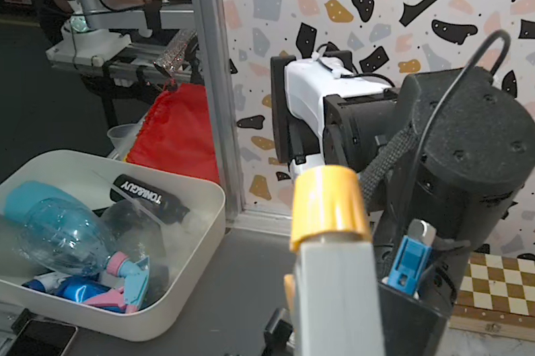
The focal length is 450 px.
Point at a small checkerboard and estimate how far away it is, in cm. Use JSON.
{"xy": [516, 297], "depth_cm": 67.1}
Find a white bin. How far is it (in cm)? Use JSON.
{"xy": [77, 171], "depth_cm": 78.0}
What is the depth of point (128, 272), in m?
0.614
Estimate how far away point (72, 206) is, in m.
0.636
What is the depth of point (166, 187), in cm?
76.7
